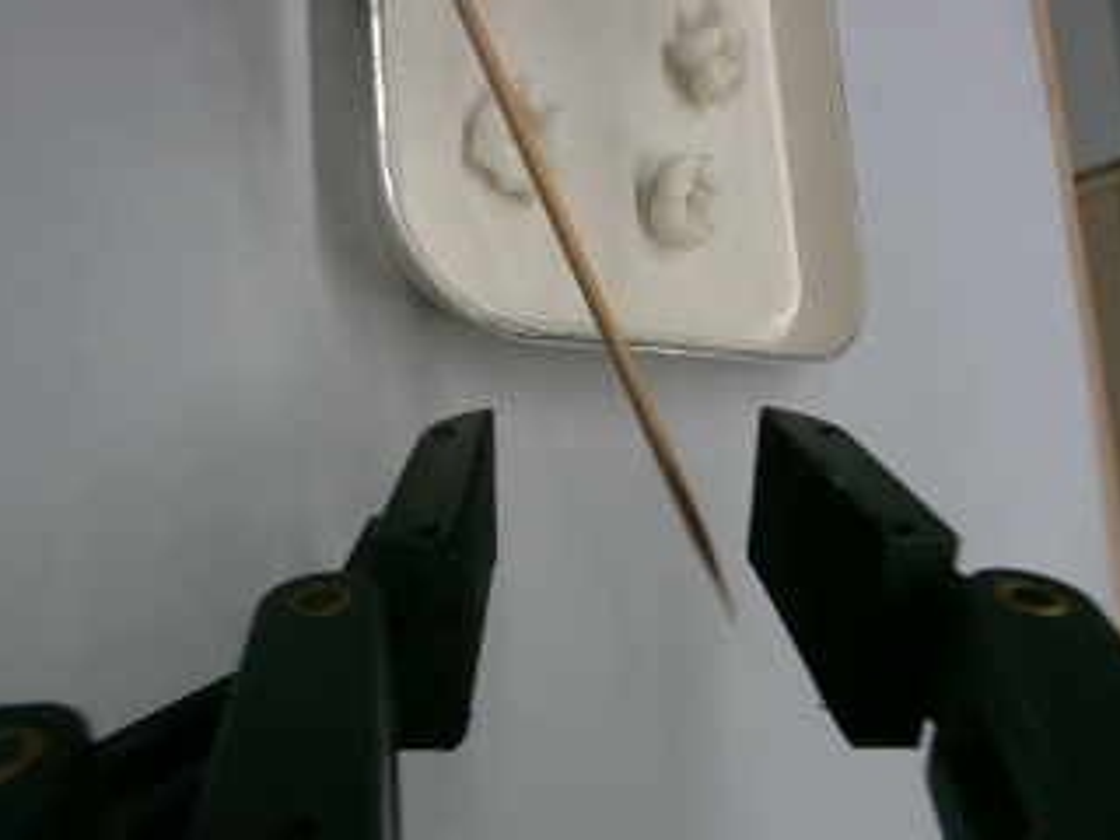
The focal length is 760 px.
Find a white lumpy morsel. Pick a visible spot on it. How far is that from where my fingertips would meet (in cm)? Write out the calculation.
Where the fingertips would meet: at (618, 463), depth: about 11.2 cm
White lumpy morsel: at (687, 190), depth: about 18.7 cm
Forward = object depth - fingertip depth = 18.7 - 11.2 = 7.5 cm
Right of the fingertips: about 2.3 cm
Down from the fingertips: about -6.3 cm
Total distance = sqrt(forward^2 + right^2 + down^2) = sqrt(7.5^2 + 2.3^2 + (-6.3)^2) = 10.1 cm
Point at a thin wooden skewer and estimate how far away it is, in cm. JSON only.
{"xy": [512, 106], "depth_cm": 15.7}
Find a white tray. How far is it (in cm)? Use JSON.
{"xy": [754, 295], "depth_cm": 21.3}
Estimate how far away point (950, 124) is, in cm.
31.4
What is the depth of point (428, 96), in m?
0.156
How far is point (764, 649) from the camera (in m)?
0.201
